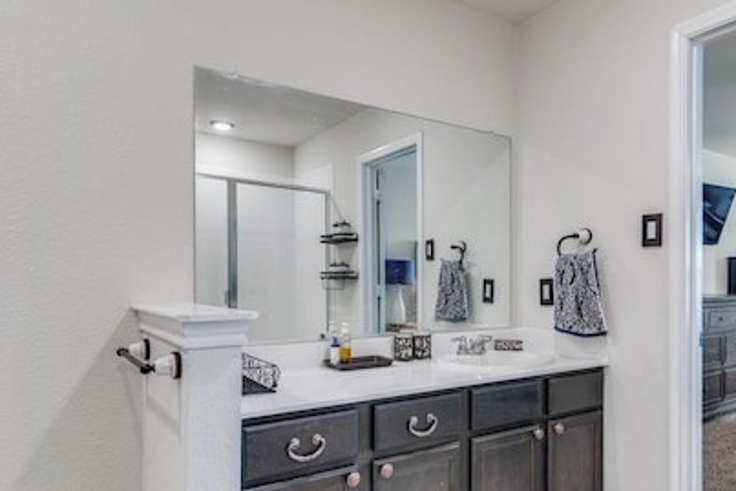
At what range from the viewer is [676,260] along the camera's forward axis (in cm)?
194

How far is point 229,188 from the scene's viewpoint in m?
2.12

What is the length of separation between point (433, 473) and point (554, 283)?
111cm

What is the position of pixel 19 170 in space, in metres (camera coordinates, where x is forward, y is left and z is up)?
(1.80, 1.02, 0.21)

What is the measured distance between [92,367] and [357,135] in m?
1.31

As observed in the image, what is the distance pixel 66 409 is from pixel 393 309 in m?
1.26

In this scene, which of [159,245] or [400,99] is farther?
[400,99]

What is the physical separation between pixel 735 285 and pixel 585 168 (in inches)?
157

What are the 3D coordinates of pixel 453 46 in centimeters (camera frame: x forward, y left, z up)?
(265, -43, 96)

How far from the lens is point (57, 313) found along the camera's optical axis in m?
1.81

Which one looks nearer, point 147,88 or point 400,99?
point 147,88

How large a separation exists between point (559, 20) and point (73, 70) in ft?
6.69

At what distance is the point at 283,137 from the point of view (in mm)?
2247

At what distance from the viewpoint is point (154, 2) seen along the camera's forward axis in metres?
2.01

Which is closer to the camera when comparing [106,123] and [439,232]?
[106,123]

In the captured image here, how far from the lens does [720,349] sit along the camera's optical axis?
4272mm

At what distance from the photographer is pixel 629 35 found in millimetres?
2215

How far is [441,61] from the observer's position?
8.55 ft

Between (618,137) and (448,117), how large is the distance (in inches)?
31.6

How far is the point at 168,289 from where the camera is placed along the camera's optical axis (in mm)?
1966

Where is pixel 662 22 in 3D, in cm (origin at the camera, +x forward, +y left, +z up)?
(208, -119, 90)
